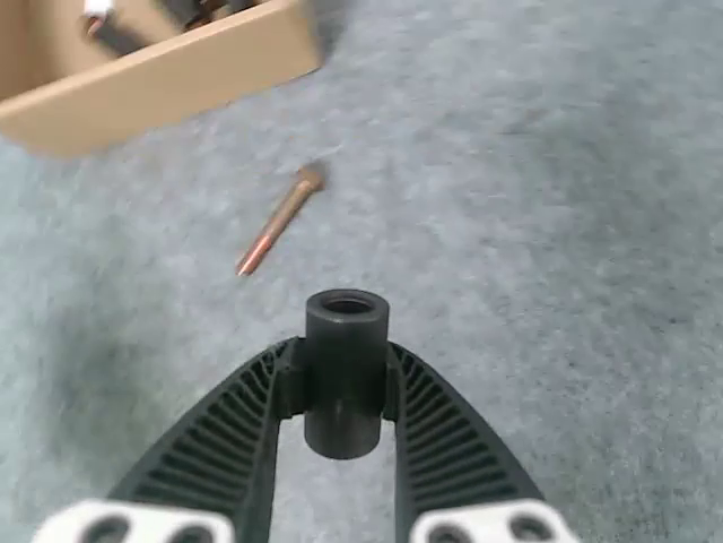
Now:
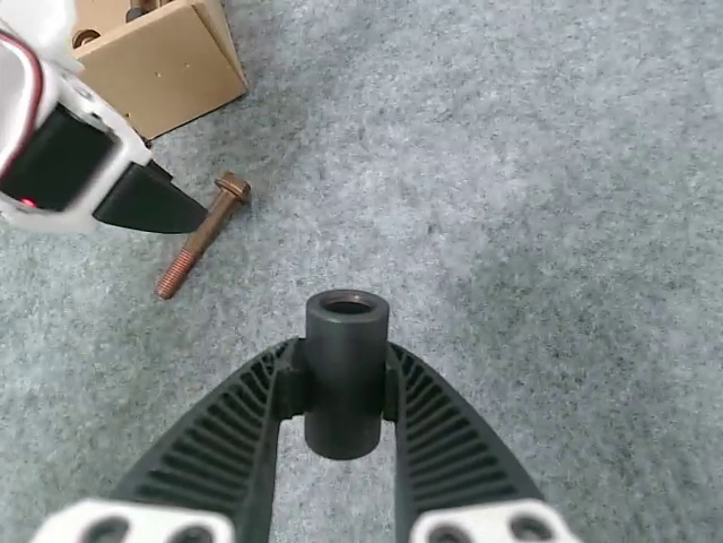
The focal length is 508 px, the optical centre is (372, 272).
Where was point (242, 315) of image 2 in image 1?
hidden
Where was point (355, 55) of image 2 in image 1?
[429, 41]
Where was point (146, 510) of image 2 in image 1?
on the gripper
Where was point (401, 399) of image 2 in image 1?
on the gripper
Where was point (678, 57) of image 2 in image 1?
out of view
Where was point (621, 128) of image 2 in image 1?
[670, 171]
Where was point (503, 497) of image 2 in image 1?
on the gripper
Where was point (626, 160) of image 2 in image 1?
[667, 204]
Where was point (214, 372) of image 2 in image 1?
hidden
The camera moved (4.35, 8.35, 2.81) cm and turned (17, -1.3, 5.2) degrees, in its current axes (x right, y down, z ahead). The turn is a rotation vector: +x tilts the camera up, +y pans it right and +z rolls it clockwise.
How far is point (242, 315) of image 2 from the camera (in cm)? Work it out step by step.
Match in image 1: hidden, so can't triangulate
Estimated depth ≈ 25.6 cm
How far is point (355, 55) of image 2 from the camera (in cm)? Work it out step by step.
Match in image 1: (429, 41)
Lens distortion: small
Without the rotation = (429, 41) rotated by (-17, 1.3, -5.2) degrees = (423, 201)
Disparity in y = 201 - 55 = 146 px
Pixels from centre = 201 - 272 = -71 px
Depth = (focal length · move down - pixels from centre · move ahead) / disparity = (508 · 8.35 - (-71) · 2.81) / 146 = (4241.8 - (-199.51)) / 146 = 4441.31 / 146 = 30.4 cm
